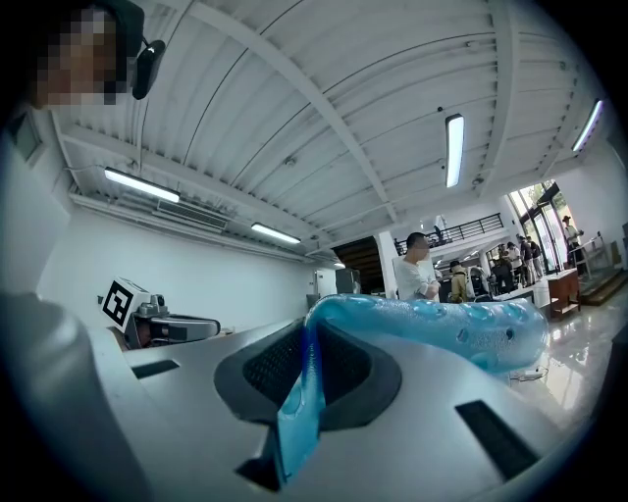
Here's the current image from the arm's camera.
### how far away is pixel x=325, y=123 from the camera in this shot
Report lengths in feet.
4.0 feet

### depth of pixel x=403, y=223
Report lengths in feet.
9.4 feet

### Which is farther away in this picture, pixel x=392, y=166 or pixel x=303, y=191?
pixel x=303, y=191

